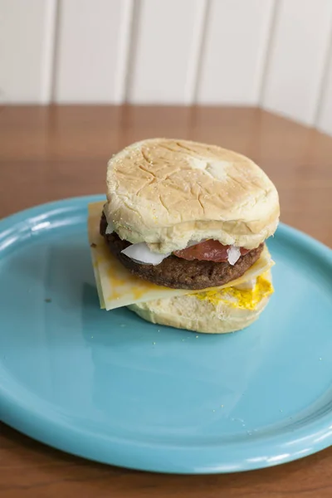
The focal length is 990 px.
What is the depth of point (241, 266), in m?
0.559
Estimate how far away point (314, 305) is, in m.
0.597
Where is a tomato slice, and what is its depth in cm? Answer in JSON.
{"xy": [207, 251], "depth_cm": 54.3}
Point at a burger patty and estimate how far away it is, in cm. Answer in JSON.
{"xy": [181, 267], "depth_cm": 54.8}
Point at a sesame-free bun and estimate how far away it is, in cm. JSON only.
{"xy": [189, 195], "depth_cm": 54.3}
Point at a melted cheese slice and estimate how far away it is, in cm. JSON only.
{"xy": [134, 285], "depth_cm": 55.7}
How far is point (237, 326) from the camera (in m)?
0.564
